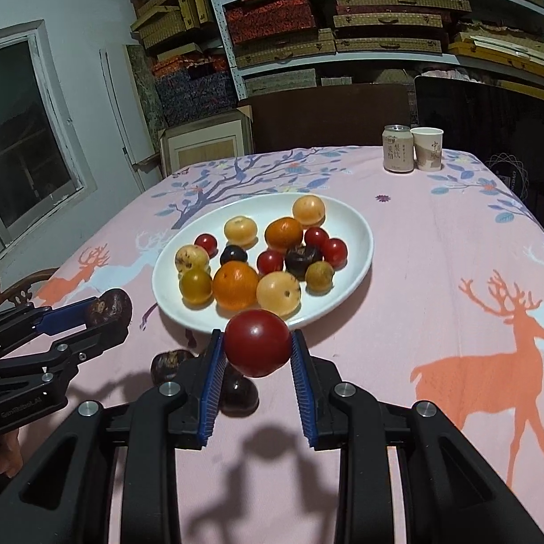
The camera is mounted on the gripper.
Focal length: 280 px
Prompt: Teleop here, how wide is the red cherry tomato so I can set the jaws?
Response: 2.9 cm

